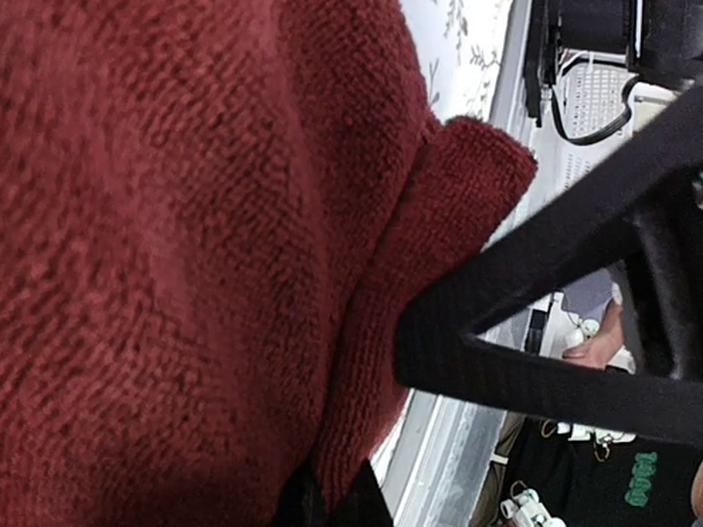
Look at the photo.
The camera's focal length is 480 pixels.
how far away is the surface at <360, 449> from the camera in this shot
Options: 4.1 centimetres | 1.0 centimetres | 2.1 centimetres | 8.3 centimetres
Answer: 8.3 centimetres
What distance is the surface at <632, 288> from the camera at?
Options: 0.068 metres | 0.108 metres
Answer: 0.108 metres
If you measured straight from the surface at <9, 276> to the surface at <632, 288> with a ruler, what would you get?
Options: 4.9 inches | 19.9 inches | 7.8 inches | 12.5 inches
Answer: 4.9 inches
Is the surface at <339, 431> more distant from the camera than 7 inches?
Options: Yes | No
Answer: No
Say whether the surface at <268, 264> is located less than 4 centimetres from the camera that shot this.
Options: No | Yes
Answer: No
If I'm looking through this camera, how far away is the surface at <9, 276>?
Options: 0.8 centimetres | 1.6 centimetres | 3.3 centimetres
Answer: 3.3 centimetres
